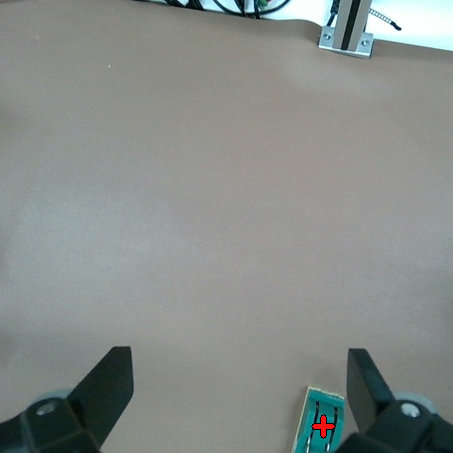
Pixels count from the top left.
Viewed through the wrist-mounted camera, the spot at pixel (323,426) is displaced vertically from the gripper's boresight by eighteen centimetres down.
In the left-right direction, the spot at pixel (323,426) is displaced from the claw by eight centimetres right.
